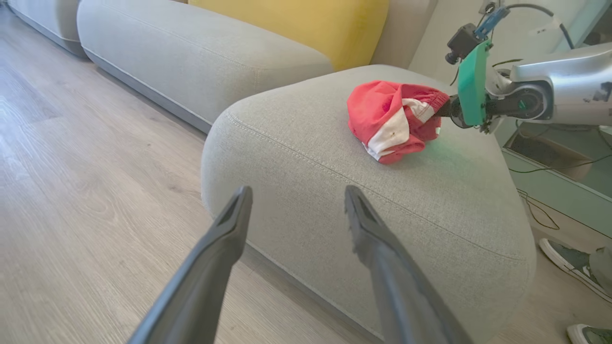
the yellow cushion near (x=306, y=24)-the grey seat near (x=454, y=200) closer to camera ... the grey seat
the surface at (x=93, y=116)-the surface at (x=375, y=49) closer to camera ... the surface at (x=93, y=116)
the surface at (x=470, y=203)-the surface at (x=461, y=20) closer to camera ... the surface at (x=470, y=203)
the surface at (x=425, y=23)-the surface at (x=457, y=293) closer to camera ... the surface at (x=457, y=293)
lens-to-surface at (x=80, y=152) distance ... 26.5 inches
